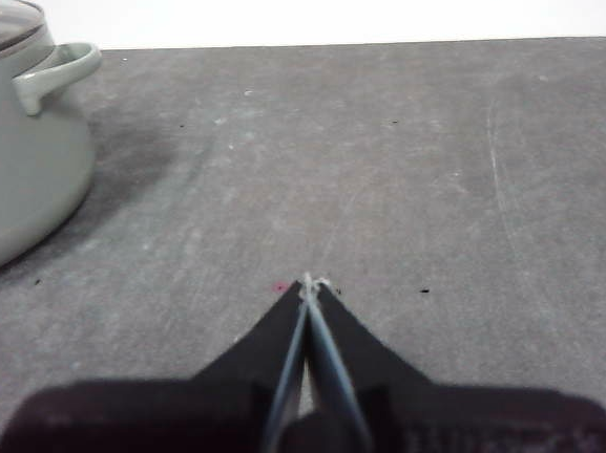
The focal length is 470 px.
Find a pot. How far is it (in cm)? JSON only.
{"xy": [33, 153], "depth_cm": 29.6}
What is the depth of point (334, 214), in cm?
35.6
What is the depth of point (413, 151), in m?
0.43
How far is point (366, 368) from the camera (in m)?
0.08
